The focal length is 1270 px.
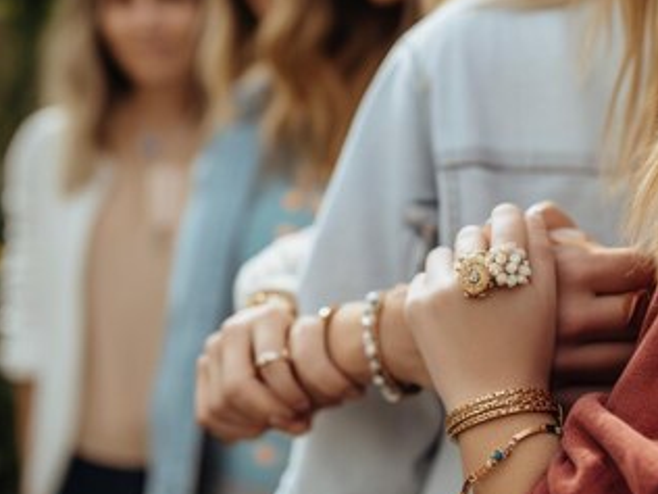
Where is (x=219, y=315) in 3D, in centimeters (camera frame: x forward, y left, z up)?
(266, 23, -14)

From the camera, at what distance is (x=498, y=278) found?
3.83ft

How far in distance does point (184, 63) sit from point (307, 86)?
40.0 inches

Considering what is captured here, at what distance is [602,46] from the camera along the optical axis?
148 centimetres

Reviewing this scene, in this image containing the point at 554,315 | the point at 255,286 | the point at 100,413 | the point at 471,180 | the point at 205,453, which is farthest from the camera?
the point at 100,413

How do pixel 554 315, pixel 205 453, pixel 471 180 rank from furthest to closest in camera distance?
pixel 205 453
pixel 471 180
pixel 554 315

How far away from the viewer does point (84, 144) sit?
3.50 meters

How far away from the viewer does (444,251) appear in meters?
1.25

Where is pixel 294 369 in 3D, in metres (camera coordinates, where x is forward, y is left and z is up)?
(1.46, 0.04, -0.14)

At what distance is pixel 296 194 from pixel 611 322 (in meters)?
1.45

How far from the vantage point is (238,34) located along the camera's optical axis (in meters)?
3.16

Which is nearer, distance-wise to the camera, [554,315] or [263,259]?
[554,315]

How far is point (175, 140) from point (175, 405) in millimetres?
1054

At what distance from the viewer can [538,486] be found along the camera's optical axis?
105cm

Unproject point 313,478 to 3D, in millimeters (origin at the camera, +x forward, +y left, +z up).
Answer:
(1537, 18, -279)

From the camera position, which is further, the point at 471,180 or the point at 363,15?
the point at 363,15

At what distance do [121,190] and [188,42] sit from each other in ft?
1.52

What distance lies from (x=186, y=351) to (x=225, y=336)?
114 cm

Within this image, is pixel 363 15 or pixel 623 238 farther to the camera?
pixel 363 15

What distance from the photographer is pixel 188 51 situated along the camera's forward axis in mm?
3565

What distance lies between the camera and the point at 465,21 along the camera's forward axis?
148 centimetres

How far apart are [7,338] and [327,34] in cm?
154

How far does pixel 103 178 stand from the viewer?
3.45 m
